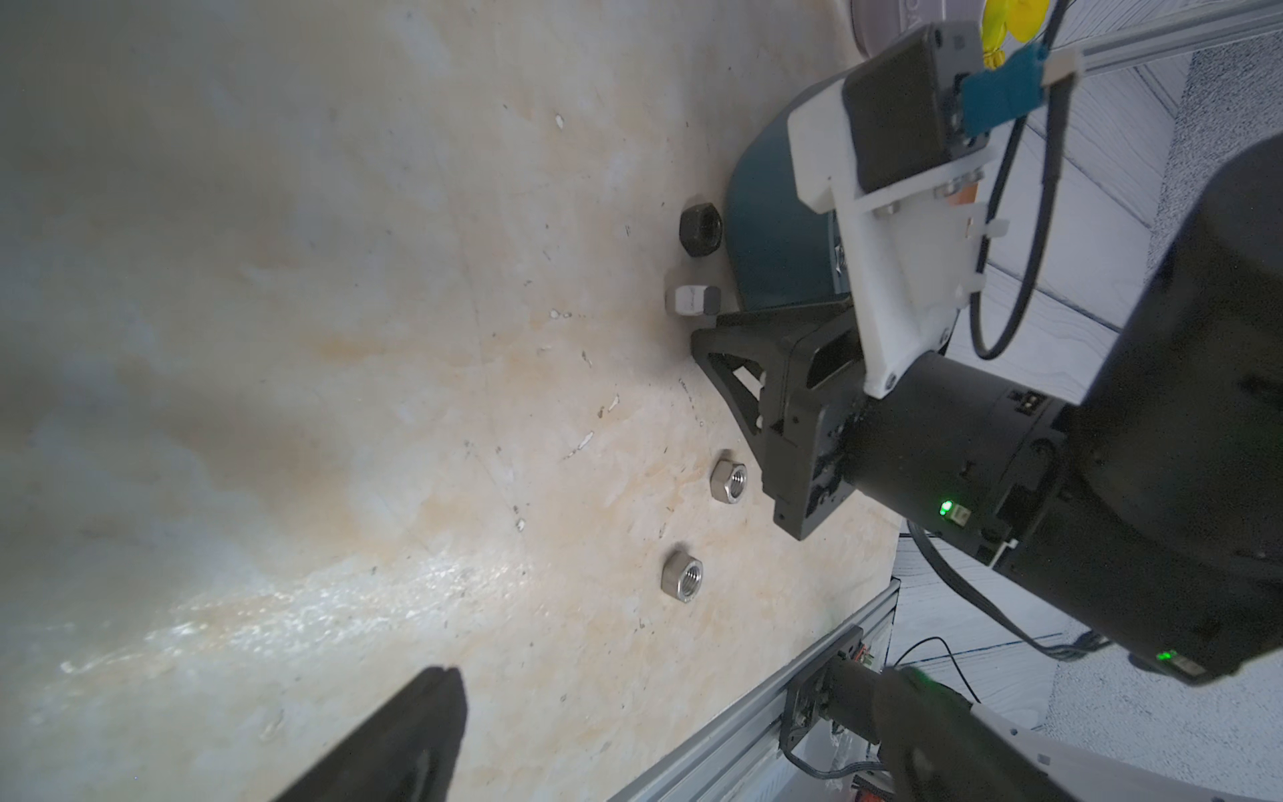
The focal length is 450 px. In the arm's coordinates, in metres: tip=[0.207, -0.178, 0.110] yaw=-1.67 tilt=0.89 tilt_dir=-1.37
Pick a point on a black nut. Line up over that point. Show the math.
Black nut: at (701, 221)
Spot straight below the gripper: (446, 534)
Gap right in the picture ≈ 0.132 m
Gap up in the picture ≈ 0.109 m
Picture right, in the arm's axes = (cos(yaw), sin(yaw)) = (cos(-1.67), sin(-1.67)) = (-0.099, -0.995)
Picture up, in the arm's axes = (-sin(yaw), cos(yaw)) = (0.995, -0.099)
Move = gap right × picture right + gap up × picture up = 0.132 × (-0.099, -0.995) + 0.109 × (0.995, -0.099) = (0.095, -0.142) m
Target = tip + move = (0.207, -0.178) + (0.095, -0.142) = (0.302, -0.320) m
Length of the move = √(0.095² + (-0.142)²) = 0.171 m
Already lined up (within 0.02 m)? 0.171 ≥ 0.02, so no
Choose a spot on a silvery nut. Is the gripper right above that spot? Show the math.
Silvery nut: at (728, 480)
Spot straight below the gripper: (446, 534)
Gap right in the picture ≈ 0.162 m
Gap up in the picture ≈ -0.024 m (measured in the arm's xy plane; from this camera angle, the point appears above the landing spot)
Picture right, in the arm's axes = (cos(yaw), sin(yaw)) = (cos(-1.67), sin(-1.67)) = (-0.099, -0.995)
Picture up, in the arm's axes = (-sin(yaw), cos(yaw)) = (0.995, -0.099)
Move = gap right × picture right + gap up × picture up = 0.162 × (-0.099, -0.995) + (-0.024) × (0.995, -0.099) = (-0.040, -0.159) m
Target = tip + move = (0.207, -0.178) + (-0.040, -0.159) = (0.167, -0.337) m
Length of the move = √((-0.040)² + (-0.159)²) = 0.164 m
Lined up (within 0.02 m)? 0.164 ≥ 0.02, so no
